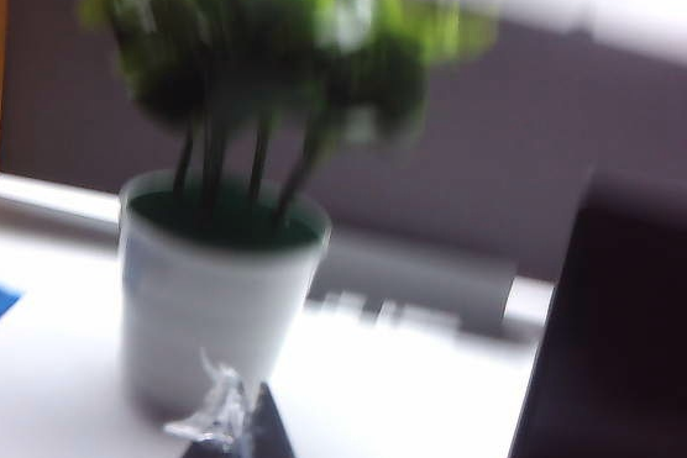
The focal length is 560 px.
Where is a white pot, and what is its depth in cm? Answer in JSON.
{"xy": [224, 303], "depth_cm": 37.0}
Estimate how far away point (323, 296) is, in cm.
64.1
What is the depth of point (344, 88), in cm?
33.6
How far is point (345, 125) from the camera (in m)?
0.34
